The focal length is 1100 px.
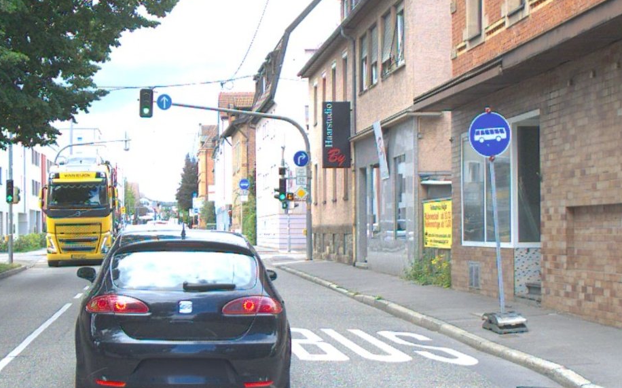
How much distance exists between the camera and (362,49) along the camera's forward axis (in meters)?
34.2

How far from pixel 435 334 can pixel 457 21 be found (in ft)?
30.2

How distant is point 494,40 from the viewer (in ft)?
68.6

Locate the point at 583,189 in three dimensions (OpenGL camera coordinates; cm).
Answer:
(395, 6, -1652)

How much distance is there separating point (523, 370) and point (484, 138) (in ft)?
13.6

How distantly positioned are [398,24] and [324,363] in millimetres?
18327

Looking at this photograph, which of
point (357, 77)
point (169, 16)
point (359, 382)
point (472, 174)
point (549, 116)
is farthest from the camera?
point (357, 77)

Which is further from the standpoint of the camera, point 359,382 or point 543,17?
point 543,17

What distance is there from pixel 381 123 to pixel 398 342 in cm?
1557

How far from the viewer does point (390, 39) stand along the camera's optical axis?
30.4 m

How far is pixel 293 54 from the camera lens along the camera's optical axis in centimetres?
5794

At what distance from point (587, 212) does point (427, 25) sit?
1131 cm

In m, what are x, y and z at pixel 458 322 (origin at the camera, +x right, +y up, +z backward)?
(2.17, -1.82, -16.54)

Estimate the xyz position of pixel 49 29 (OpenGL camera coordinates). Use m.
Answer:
(-8.10, 4.88, -33.54)

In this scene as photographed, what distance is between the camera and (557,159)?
17645 millimetres

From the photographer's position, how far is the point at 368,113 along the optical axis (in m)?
33.1

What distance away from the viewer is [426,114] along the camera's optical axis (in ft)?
88.7

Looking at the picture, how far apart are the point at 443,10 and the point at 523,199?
8.78 m

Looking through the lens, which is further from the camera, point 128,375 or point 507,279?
point 507,279

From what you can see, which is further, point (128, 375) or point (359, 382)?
point (359, 382)

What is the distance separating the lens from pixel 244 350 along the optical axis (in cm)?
811

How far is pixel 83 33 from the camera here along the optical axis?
113ft

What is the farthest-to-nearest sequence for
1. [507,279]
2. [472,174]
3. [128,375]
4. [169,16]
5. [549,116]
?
[169,16]
[472,174]
[507,279]
[549,116]
[128,375]
